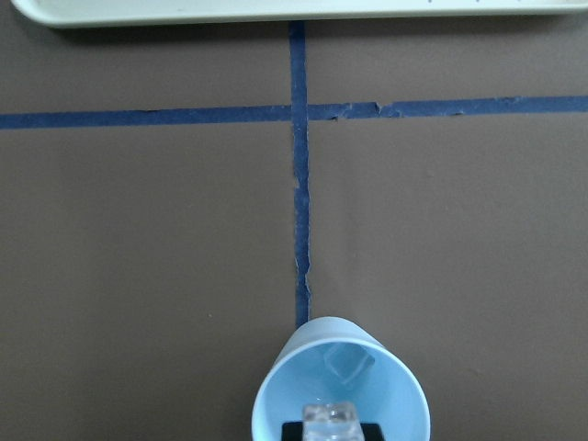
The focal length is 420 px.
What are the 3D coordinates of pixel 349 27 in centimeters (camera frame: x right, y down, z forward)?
(3.4, -11.9, 26.3)

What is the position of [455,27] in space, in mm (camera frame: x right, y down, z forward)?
(99, -118, 261)

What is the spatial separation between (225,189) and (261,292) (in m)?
0.069

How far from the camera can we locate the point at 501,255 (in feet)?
0.859

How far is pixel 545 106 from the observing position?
26.0 cm

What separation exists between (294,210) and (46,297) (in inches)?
6.63

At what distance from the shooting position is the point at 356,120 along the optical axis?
0.264m

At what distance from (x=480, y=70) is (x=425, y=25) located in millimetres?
43

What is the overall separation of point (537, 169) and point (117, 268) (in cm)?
26.9

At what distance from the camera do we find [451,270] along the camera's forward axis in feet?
0.863

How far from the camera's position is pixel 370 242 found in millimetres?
264

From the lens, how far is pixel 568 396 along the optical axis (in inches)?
10.29

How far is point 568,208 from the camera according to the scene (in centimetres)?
26.0

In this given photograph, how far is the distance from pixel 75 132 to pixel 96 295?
4.11 inches

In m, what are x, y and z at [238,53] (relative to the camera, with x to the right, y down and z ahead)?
(-0.035, -0.104, 0.266)

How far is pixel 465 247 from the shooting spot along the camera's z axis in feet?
0.862

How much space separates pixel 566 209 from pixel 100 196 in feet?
0.953

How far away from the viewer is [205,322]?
26.9cm
